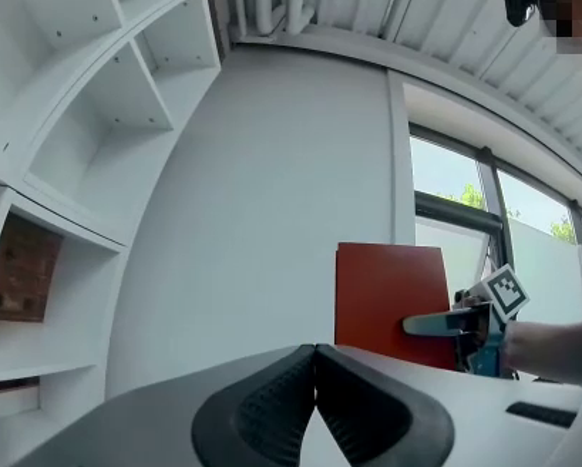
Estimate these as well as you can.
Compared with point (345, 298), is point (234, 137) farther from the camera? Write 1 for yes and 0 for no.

1

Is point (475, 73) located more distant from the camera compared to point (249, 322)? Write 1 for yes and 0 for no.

1

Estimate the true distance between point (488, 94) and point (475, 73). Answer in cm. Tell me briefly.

Close to 21.4 centimetres.

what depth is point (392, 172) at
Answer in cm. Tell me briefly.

The depth is 89.0 centimetres.

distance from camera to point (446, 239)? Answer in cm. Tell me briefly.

Roughly 122.6 centimetres from the viewpoint.

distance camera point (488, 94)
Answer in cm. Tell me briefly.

Looks like 102.7 centimetres.

